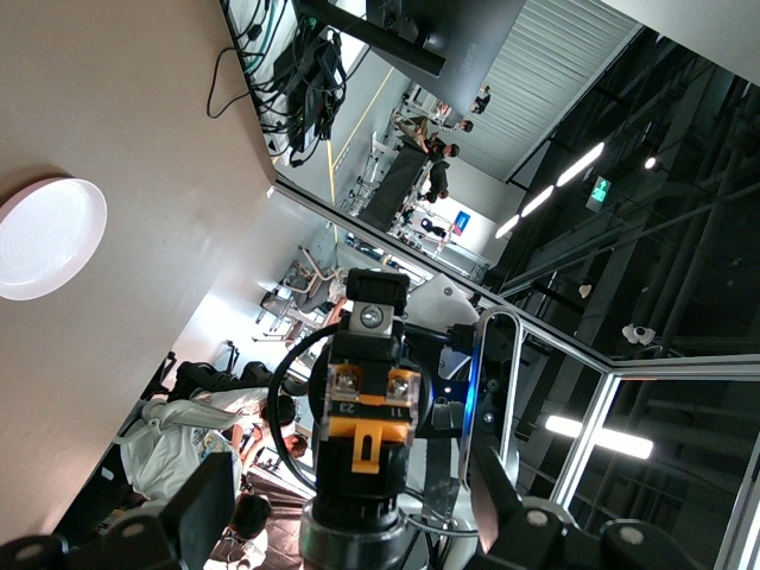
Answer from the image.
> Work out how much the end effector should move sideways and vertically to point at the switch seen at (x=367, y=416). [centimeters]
0.3 cm to the right; 0.6 cm up.
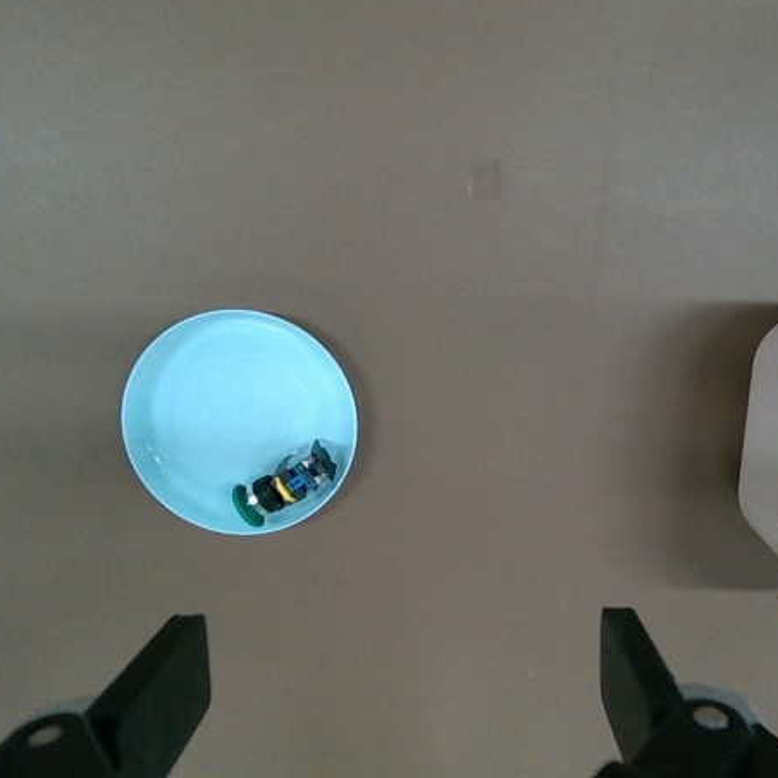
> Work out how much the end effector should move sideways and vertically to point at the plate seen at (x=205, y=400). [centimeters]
18.9 cm to the left; 0.7 cm up.
